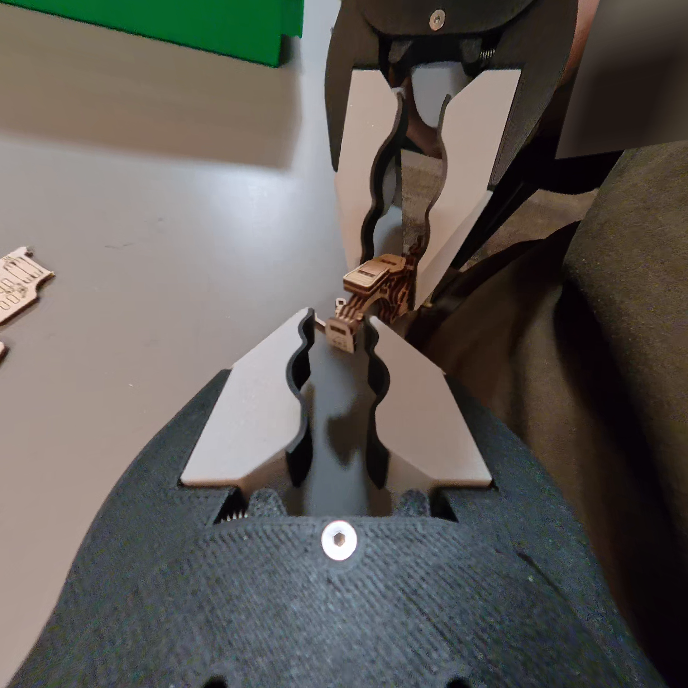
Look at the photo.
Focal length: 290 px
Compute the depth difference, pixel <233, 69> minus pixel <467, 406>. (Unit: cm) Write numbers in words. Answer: seventeen centimetres
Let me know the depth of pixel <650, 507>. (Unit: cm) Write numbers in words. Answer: eleven centimetres
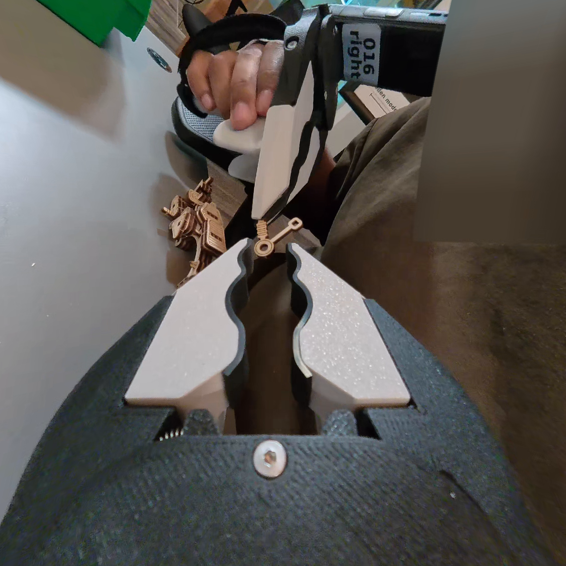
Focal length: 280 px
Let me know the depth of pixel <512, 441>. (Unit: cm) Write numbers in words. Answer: fourteen centimetres
